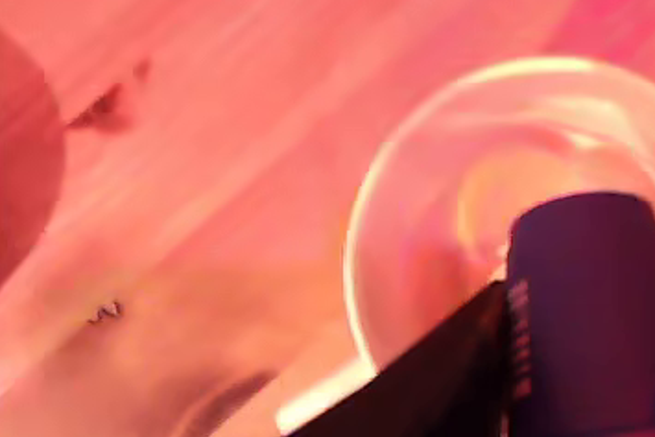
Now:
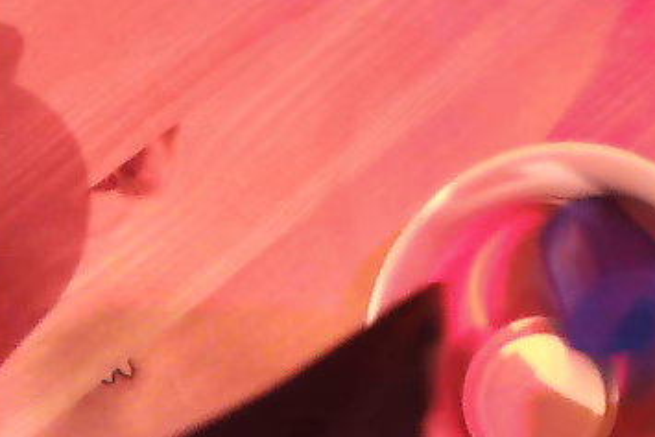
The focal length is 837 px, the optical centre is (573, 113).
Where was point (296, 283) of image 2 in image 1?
[280, 216]
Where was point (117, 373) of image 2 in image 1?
[102, 312]
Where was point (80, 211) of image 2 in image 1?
[55, 149]
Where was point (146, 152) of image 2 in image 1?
[119, 87]
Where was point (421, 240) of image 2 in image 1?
[401, 164]
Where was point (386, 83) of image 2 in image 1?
[364, 11]
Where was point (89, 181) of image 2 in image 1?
[63, 118]
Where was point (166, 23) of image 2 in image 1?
out of view
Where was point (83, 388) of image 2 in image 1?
[70, 327]
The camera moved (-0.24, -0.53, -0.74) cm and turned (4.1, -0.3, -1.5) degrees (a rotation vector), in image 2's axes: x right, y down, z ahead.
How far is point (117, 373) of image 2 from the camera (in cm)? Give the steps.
Same point in image 1: (102, 312)
Lens distortion: small
Without the rotation = (102, 312) rotated by (-4.1, 0.3, 1.5) degrees = (93, 363)
Shift in x = 93 - 117 = -24 px
Pixels from centre = 93 - 573 = -480 px
Depth = (focal length · move right - pixels from centre · move ahead) / shift = (837 · (-0.24) - (-480) · (-0.74)) / (-24) = (-200.88 - 355.2) / (-24) = -556.08 / (-24) = 23.2 cm
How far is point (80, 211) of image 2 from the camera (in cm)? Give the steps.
Same point in image 1: (55, 149)
Lens distortion: small
Without the rotation = (55, 149) rotated by (-4.1, 0.3, 1.5) degrees = (57, 195)
Shift in x = 57 - 80 = -23 px
Pixels from centre = 57 - 573 = -516 px
Depth = (focal length · move right - pixels from centre · move ahead) / shift = (837 · (-0.24) - (-516) · (-0.74)) / (-23) = (-200.88 - 381.84) / (-23) = -582.72 / (-23) = 25.3 cm
